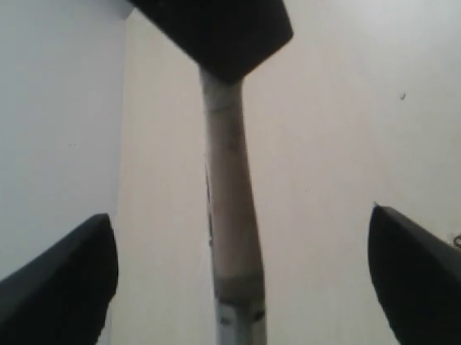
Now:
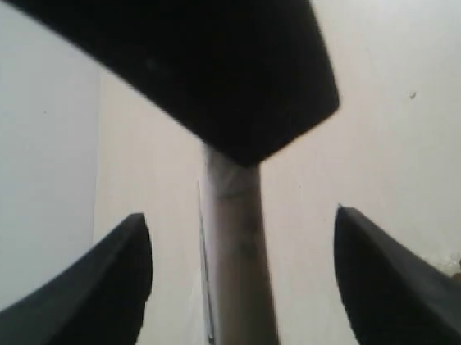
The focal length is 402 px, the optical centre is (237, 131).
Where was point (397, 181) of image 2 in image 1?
[393, 174]
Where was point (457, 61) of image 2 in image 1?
[438, 62]
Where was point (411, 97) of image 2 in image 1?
[401, 98]
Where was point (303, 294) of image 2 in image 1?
[314, 291]
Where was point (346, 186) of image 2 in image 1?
[348, 184]
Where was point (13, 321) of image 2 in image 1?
on the gripper
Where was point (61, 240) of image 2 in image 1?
hidden
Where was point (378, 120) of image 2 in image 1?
[373, 121]
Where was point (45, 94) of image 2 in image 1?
[71, 129]
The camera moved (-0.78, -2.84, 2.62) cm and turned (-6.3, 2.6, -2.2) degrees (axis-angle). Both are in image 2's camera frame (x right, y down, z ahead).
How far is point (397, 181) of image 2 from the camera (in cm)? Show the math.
Match in image 1: (393, 174)
Lens distortion: small
Without the rotation = (393, 174) rotated by (6.3, -2.6, 2.2) degrees = (371, 135)
Parallax in y = 135 - 181 = -46 px
Pixels from centre = 135 - 131 = 4 px
Depth = (focal length * move down - pixels from centre * move ahead) / parallax = (402 * (-2.84) - 4 * 2.62) / (-46) = (-1141.68 - 10.48) / (-46) = -1152.16 / (-46) = 25.0 cm
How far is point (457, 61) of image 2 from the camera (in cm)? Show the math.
Match in image 1: (438, 62)
Lens distortion: small
Without the rotation = (438, 62) rotated by (6.3, -2.6, 2.2) degrees = (423, 25)
Parallax in y = 25 - 61 = -36 px
Pixels from centre = 25 - 131 = -106 px
Depth = (focal length * move down - pixels from centre * move ahead) / parallax = (402 * (-2.84) - (-106) * 2.62) / (-36) = (-1141.68 - (-277.72)) / (-36) = -863.96 / (-36) = 24.0 cm
